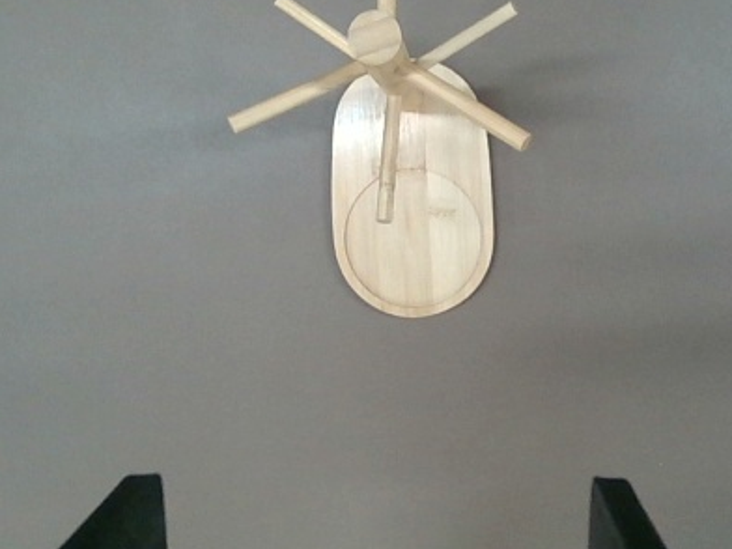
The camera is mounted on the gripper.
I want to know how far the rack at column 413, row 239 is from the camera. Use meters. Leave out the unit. 0.618
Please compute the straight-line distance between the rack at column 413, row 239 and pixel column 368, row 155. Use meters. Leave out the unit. 0.081
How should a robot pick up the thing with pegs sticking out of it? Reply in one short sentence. Grip it firmly by its central post or one of its pegs and lift slowly so it doesn't tip.
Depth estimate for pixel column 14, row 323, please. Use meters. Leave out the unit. 0.678
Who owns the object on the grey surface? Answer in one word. Unknown
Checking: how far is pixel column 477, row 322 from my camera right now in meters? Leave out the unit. 0.632
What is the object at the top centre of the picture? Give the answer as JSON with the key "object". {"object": "wooden peg stand"}
